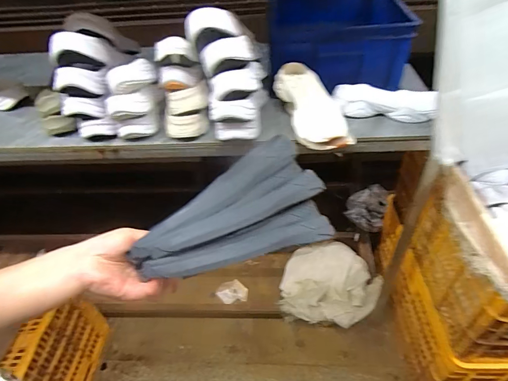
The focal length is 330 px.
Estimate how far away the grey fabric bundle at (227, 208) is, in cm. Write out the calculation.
Endpoints: (136, 241), (322, 191)
Physical size ~ 24.7 cm
Size in the image = sqrt((322 - 136)**2 + (241 - 191)**2) = 193 px
Depth = focal length * physical size / size in the image = 330 * 24.7 / 193 = 42.2 cm
